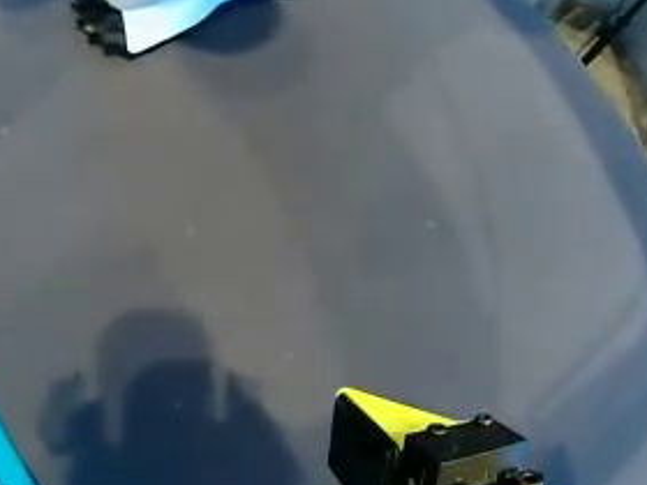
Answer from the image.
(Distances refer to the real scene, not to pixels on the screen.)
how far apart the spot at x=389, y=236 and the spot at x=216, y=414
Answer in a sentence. The distance is about 6.5 inches.
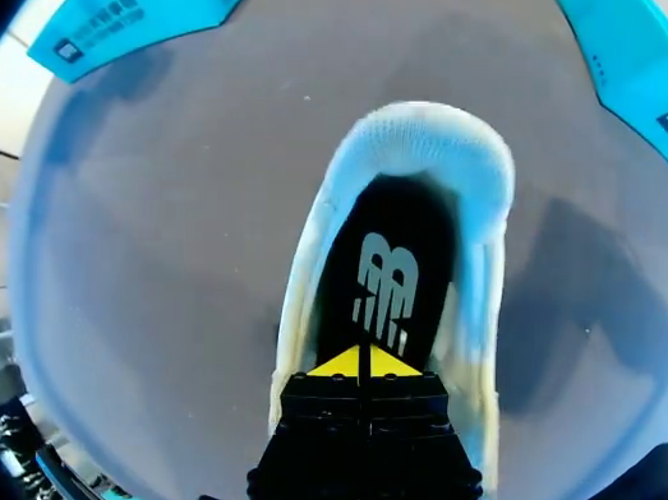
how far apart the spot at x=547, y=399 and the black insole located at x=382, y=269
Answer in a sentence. The distance is about 8.1 inches.
